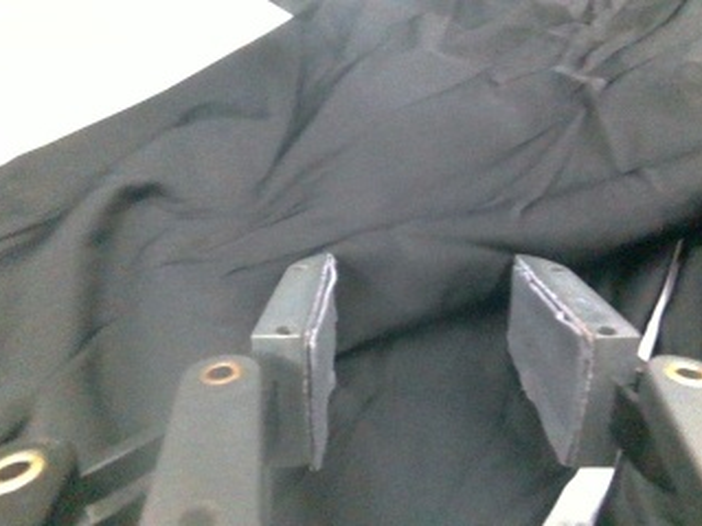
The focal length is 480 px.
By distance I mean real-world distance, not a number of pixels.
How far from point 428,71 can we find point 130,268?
0.430 ft

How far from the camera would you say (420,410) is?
117 mm

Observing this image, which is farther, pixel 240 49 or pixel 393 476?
pixel 240 49

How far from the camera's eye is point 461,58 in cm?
18.6

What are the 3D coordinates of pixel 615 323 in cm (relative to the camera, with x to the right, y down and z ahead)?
(4.2, 1.0, 7.3)

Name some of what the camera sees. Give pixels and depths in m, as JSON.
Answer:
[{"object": "wrinkled fabric", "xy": [411, 143], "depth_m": 0.167}]

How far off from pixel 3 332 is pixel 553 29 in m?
0.221

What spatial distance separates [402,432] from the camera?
0.114 metres

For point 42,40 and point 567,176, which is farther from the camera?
point 42,40

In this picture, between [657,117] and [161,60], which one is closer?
[657,117]

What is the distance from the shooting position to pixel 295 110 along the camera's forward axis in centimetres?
19.2

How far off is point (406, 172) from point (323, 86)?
60 mm

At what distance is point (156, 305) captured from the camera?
147 mm

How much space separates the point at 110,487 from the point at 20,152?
0.579 feet

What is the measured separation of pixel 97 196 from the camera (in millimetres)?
179

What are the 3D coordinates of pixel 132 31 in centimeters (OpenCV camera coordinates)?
(-9.4, -10.0, 21.1)

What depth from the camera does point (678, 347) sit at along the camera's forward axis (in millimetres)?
130

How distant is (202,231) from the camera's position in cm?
16.9
